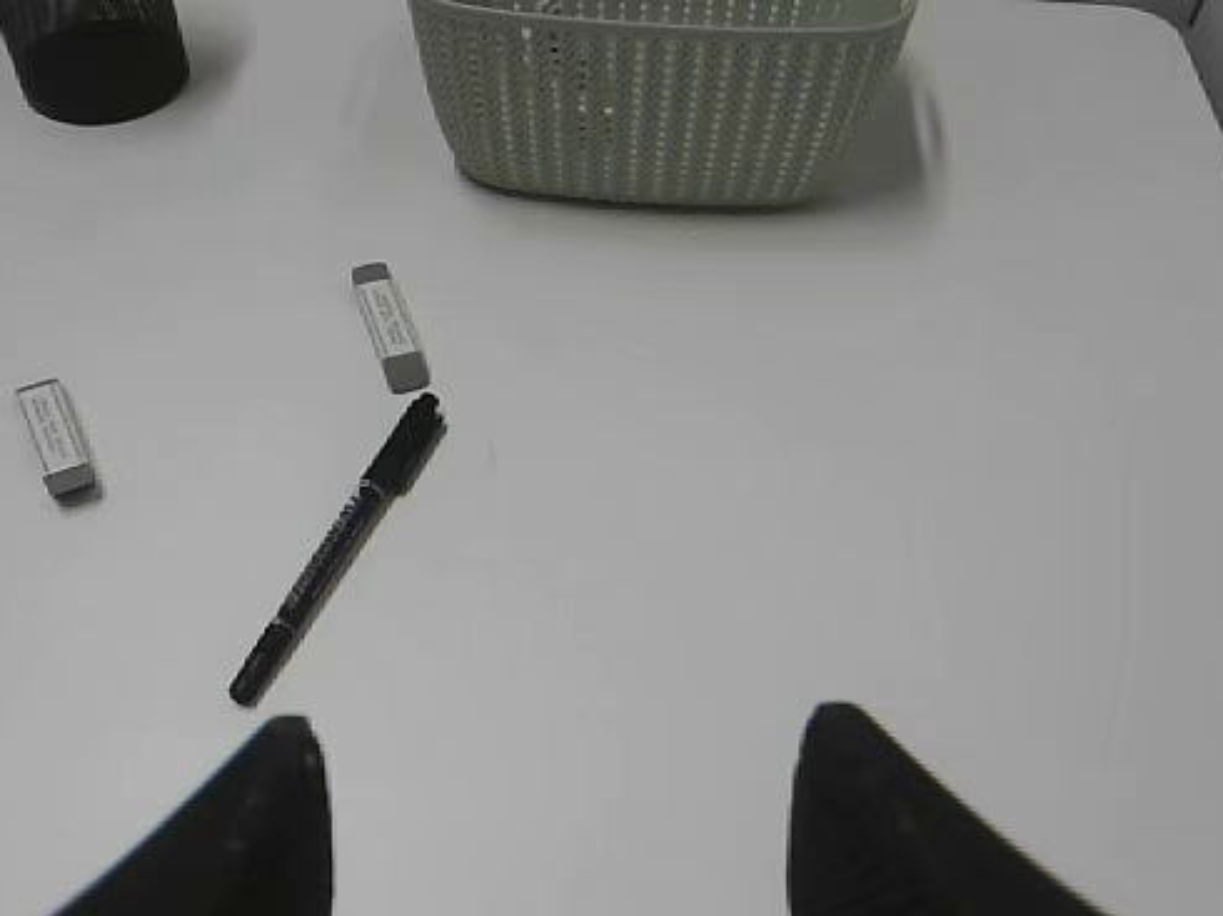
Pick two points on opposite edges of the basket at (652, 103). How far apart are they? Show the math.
Real span ~ 17.1 cm
Edges: (433, 104), (869, 104)
Span in pixels = 869 - 433 = 436 px
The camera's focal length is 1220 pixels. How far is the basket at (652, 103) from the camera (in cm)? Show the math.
Distance = focal length * real span / span in pixels = 1220 * 17.1 / 436 = 47.8 cm
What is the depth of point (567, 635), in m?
0.385
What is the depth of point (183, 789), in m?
0.351
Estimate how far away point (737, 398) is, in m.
0.448
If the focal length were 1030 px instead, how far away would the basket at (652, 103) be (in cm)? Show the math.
Distance = focal length * real span / span in pixels = 1030 * 17.1 / 436 = 40.4 cm
